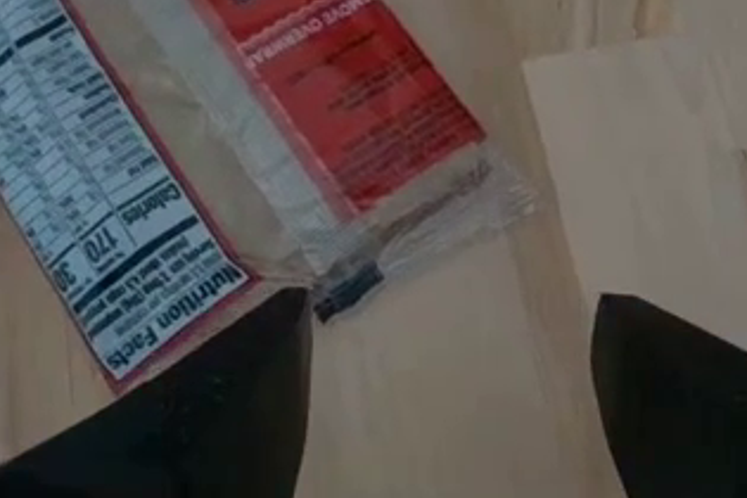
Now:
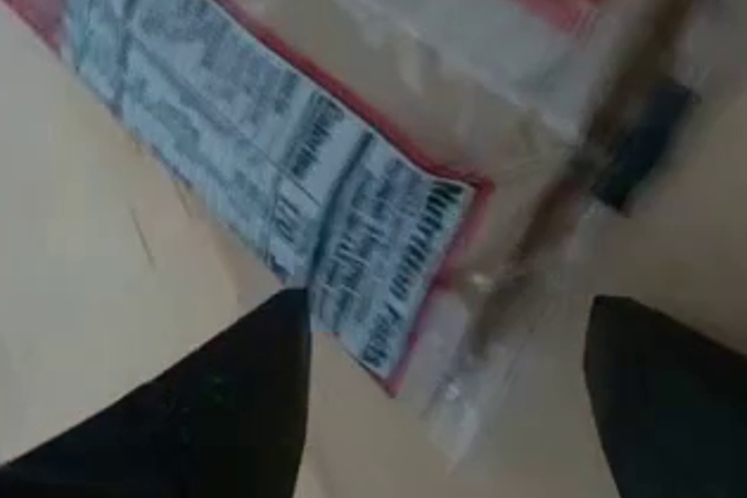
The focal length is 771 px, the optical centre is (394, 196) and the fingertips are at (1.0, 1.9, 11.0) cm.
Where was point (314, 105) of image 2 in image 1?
[164, 185]
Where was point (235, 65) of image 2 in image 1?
[109, 128]
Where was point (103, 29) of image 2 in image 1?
out of view
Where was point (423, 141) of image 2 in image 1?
[230, 237]
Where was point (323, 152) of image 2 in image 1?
[154, 214]
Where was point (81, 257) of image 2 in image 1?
out of view
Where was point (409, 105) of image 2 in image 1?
[230, 213]
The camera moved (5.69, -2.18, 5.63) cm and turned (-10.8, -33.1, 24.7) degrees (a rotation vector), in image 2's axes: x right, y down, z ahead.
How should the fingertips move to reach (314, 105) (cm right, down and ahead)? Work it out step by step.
Match in image 1: (164, 185)
Lens distortion: small
Corrected for the turn = (164, 185) rotated by (10.8, 33.1, -24.7) degrees = (593, 39)
Shift in x = 593 - 314 = 279 px
Pixels from centre = 593 - 394 = 199 px
Depth = (focal length * move right - pixels from centre * move ahead) / shift = (771 * 5.69 - 199 * 5.63) / 279 = (4386.99 - 1120.37) / 279 = 3266.62 / 279 = 11.7 cm
Right of the camera = (x - centre x) * depth / focal length = (314 - 394) * 11.7 / 771 = -1.2 cm
Down from the camera = (y - centre y) * depth / focal length = (105 - 196) * 11.7 / 771 = -1.4 cm
Offset = (right, down, depth) - fingertips = (-1.2, -1.4, 11.7) - (1.0, 1.9, 11.0) = (-2.2, -3.3, 0.7) cm
Between the fingers? no
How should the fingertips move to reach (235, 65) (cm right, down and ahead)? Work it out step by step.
Match in image 1: (109, 128)
Lens distortion: small
Corrected for the turn = (109, 128) rotated by (10.8, 33.1, -24.7) degrees = (521, 13)
Shift in x = 521 - 235 = 286 px
Pixels from centre = 521 - 394 = 127 px
Depth = (focal length * move right - pixels from centre * move ahead) / shift = (771 * 5.69 - 127 * 5.63) / 286 = (4386.99 - 715.01) / 286 = 3671.98 / 286 = 12.8 cm
Right of the camera = (x - centre x) * depth / focal length = (235 - 394) * 12.8 / 771 = -2.6 cm
Down from the camera = (y - centre y) * depth / focal length = (65 - 196) * 12.8 / 771 = -2.2 cm
Offset = (right, down, depth) - fingertips = (-2.6, -2.2, 12.8) - (1.0, 1.9, 11.0) = (-3.6, -4.1, 1.8) cm
Between the fingers? no
